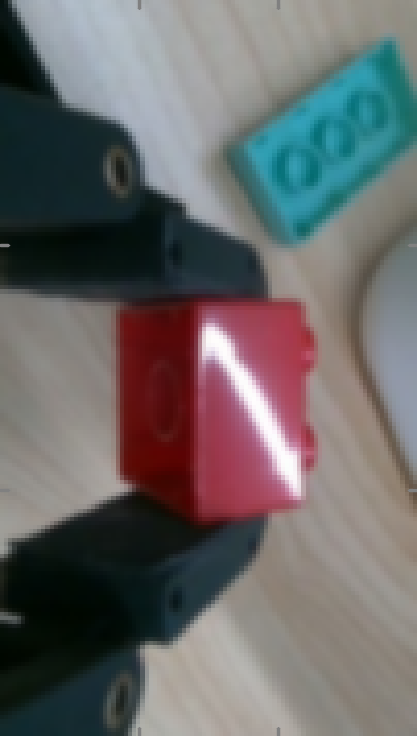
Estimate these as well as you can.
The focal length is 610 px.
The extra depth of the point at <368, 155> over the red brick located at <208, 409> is 0.09 metres.
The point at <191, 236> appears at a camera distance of 0.08 metres.
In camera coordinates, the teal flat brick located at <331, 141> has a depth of 0.17 metres.
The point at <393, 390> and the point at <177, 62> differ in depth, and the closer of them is the point at <177, 62>.
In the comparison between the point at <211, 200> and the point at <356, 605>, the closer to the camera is the point at <211, 200>.
